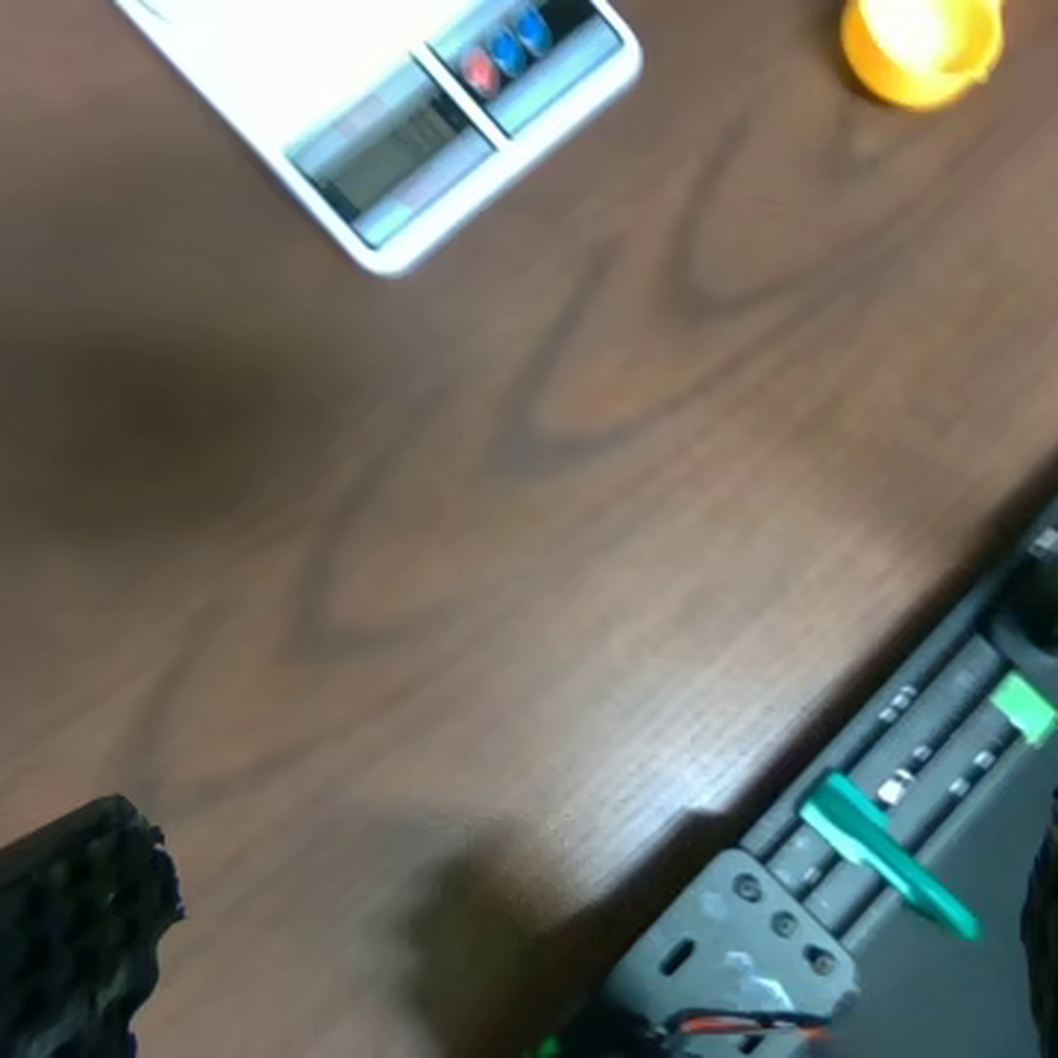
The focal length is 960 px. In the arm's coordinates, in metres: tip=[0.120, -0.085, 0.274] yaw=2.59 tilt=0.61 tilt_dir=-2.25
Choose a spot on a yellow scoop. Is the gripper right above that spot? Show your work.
Yellow scoop: at (927, 54)
Going straight down, the gripper lands at: (536, 723)
Offset right in the image: about 0.163 m
Offset up in the image: about 0.285 m
Image right, in the arm's axes = (cos(yaw), sin(yaw)) = (cos(2.59), sin(2.59)) = (-0.852, 0.524)
Image up, in the arm's axes = (-sin(yaw), cos(yaw)) = (-0.524, -0.852)
Move = offset right * image right + offset up * image up = 0.163 * (-0.852, 0.524) + 0.285 * (-0.524, -0.852) = (-0.288, -0.157) m
Target = tip + move = (0.120, -0.085) + (-0.288, -0.157) = (-0.168, -0.242) m
Length of the move = sqrt((-0.288)^2 + (-0.157)^2) = 0.328 m
Lined up (within 0.02 m)? 0.328 >= 0.02, so no
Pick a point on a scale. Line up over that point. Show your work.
Scale: at (398, 101)
Going straight down, the gripper lands at: (536, 723)
Offset right in the image: about -0.060 m
Offset up in the image: about 0.246 m
Image right, in the arm's axes = (cos(yaw), sin(yaw)) = (cos(2.59), sin(2.59)) = (-0.852, 0.524)
Image up, in the arm's axes = (-sin(yaw), cos(yaw)) = (-0.524, -0.852)
Move = offset right * image right + offset up * image up = -0.060 * (-0.852, 0.524) + 0.246 * (-0.524, -0.852) = (-0.078, -0.241) m
Target = tip + move = (0.120, -0.085) + (-0.078, -0.241) = (0.042, -0.326) m
Length of the move = sqrt((-0.078)^2 + (-0.241)^2) = 0.253 m
Lined up before moving (within 0.02 m)? 0.253 >= 0.02, so no
